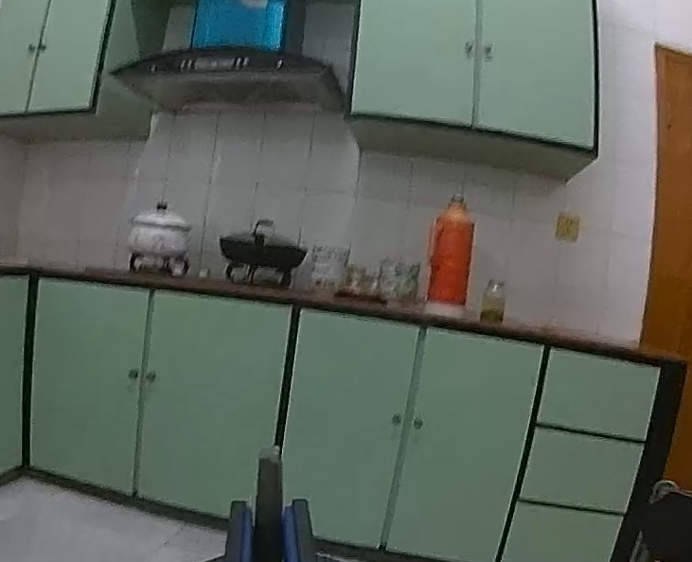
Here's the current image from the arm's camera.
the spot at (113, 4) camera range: 189 cm
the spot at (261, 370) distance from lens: 169 cm
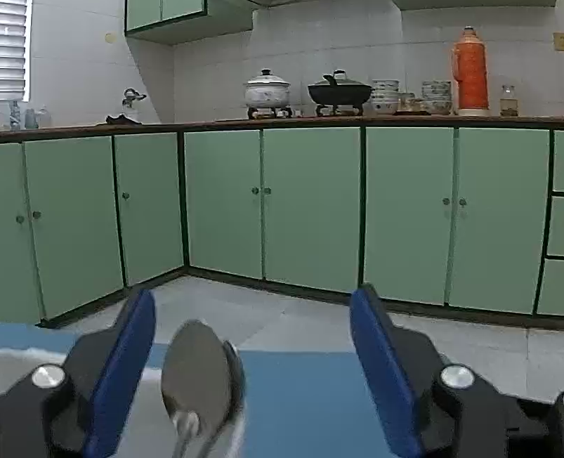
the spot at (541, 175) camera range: 132 cm
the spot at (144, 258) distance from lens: 195 cm
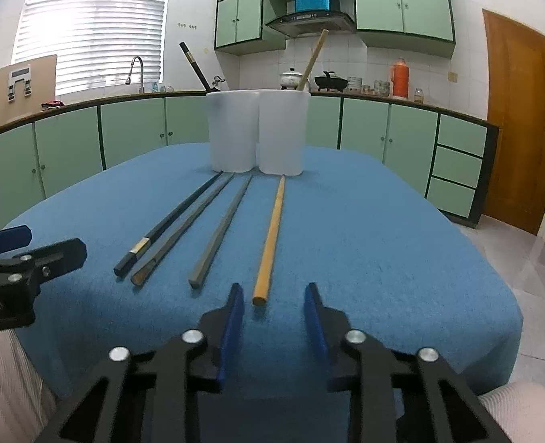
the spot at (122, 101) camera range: 120 cm
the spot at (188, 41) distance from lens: 190 cm
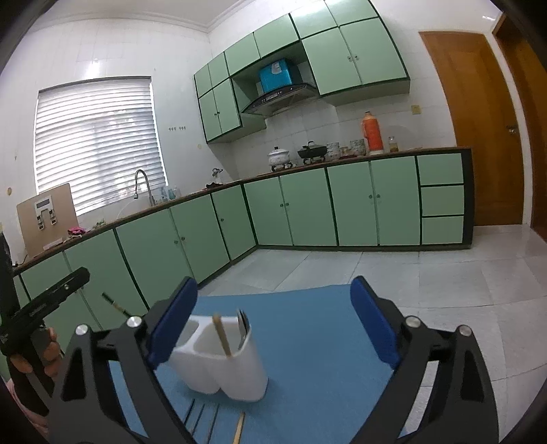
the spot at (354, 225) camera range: 165 cm
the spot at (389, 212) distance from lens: 144 cm
